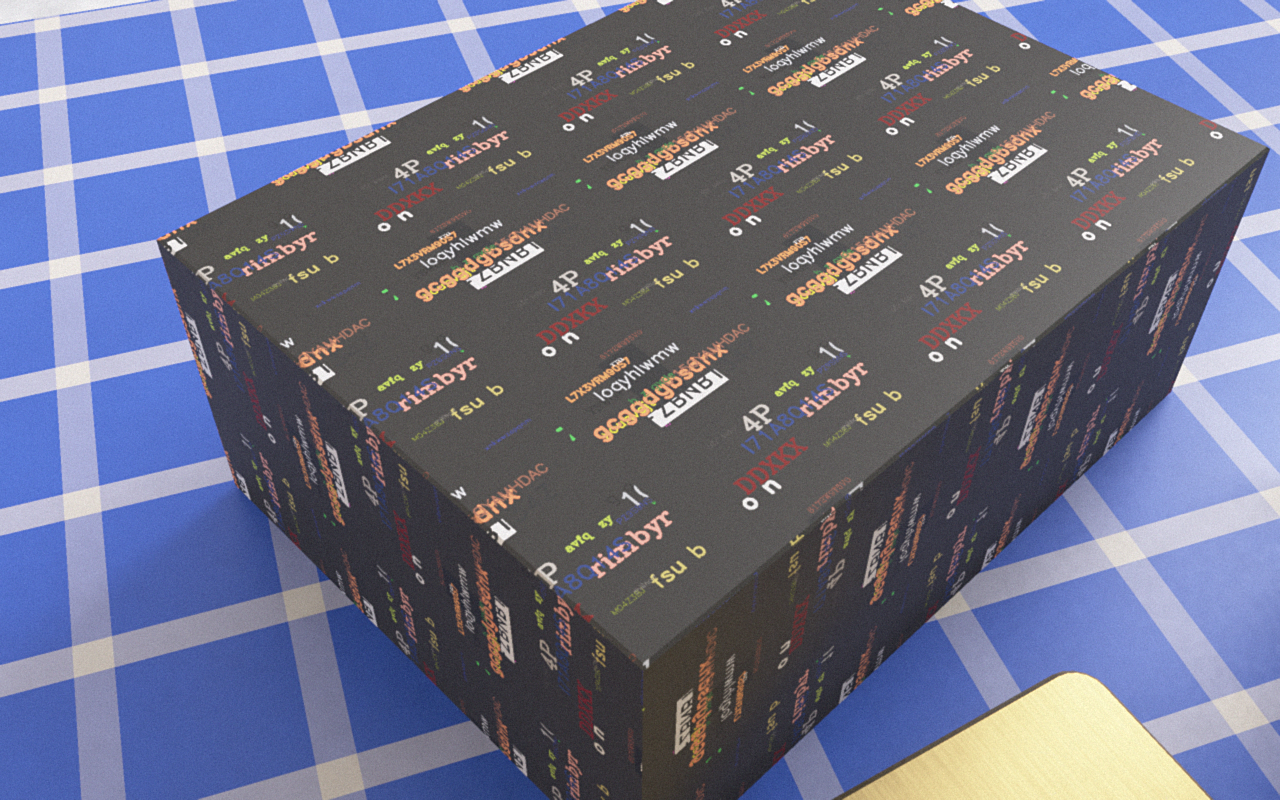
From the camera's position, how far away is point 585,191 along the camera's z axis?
1.112 feet

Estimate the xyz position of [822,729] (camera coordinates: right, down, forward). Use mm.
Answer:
(45, 82, 338)

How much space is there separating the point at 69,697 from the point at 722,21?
0.837 feet

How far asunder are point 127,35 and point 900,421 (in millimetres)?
413

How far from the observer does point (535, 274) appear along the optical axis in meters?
0.317

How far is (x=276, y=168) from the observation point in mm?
498

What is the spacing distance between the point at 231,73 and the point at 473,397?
0.310 m

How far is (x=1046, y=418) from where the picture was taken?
0.339 m

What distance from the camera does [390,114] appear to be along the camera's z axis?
52.2cm

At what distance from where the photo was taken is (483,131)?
1.169 feet

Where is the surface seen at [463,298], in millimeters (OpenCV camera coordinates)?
(-40, -23, 311)

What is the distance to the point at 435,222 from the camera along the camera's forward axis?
1.083ft

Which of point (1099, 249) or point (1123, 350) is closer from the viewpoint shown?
point (1099, 249)

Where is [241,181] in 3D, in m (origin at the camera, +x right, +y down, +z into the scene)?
(-0.144, -0.079, 0.492)

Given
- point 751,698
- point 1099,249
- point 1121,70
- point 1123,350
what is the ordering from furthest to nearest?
point 1121,70 → point 1123,350 → point 1099,249 → point 751,698

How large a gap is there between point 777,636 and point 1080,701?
9.4 cm

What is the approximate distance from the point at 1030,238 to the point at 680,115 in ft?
0.319

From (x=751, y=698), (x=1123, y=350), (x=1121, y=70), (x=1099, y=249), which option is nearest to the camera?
(x=751, y=698)

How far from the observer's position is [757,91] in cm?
37.0

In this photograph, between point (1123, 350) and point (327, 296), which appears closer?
point (327, 296)

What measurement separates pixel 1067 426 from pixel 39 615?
10.86 inches

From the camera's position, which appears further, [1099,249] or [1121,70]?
[1121,70]

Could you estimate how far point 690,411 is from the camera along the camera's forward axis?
28.7 cm
